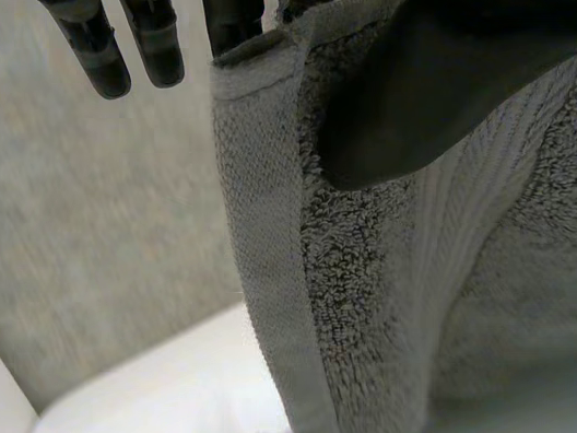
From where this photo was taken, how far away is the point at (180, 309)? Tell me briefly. 71.3cm or so.
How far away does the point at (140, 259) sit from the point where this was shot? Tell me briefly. Its depth is about 68.5cm.
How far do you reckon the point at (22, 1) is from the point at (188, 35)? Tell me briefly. I'd say 22.6cm.
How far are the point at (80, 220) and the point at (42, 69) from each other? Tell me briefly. 22.3cm
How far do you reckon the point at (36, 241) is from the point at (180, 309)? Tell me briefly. 24.1cm
